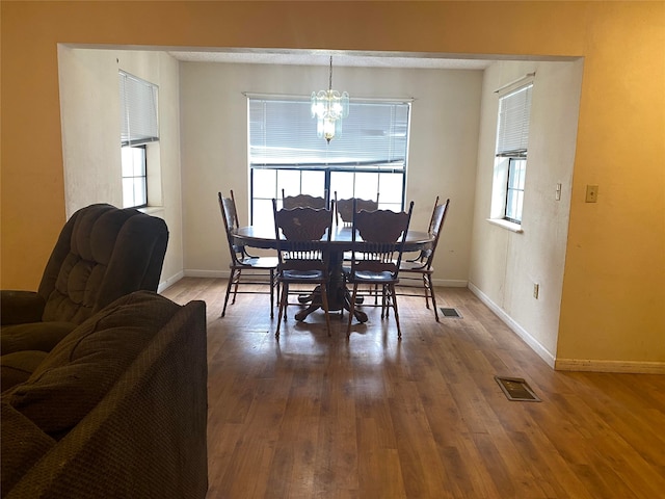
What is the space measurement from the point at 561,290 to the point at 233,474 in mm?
2307

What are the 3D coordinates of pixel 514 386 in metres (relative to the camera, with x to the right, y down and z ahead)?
(1.10, 0.83, 2.95)

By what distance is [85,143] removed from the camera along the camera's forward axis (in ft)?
11.0

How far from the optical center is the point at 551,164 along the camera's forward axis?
335 cm

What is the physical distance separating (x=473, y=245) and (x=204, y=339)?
428 centimetres

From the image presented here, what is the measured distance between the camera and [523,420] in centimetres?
254

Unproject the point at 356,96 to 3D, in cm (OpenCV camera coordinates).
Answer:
(27, -168, 535)

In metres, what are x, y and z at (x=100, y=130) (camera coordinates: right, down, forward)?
(-1.70, -0.87, 3.56)

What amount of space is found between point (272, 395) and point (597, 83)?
8.75 feet

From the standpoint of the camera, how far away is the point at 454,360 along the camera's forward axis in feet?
11.0

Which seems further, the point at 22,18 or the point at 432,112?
the point at 432,112

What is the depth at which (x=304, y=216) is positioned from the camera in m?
3.58

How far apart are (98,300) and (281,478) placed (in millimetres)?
1094

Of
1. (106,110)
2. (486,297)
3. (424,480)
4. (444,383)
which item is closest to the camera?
(424,480)

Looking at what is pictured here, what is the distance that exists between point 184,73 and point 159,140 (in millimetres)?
974

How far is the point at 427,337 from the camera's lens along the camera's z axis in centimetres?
380

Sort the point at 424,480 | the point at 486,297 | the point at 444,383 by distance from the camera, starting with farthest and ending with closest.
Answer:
the point at 486,297 → the point at 444,383 → the point at 424,480

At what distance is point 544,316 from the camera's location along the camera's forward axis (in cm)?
340

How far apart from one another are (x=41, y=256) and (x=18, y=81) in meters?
1.10

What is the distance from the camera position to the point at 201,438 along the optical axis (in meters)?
1.61

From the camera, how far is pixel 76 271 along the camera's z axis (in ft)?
7.80

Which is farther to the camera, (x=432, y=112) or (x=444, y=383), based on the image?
(x=432, y=112)

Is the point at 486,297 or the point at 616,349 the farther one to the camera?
the point at 486,297
